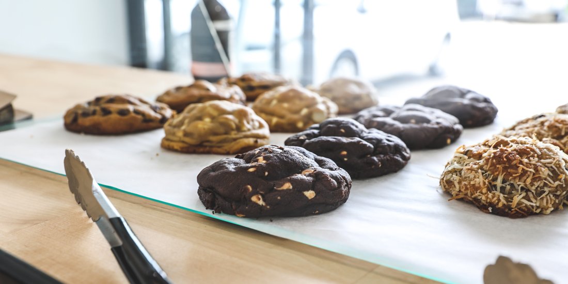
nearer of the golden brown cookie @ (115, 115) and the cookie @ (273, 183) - the cookie
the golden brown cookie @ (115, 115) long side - 4 in
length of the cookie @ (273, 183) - 4 in
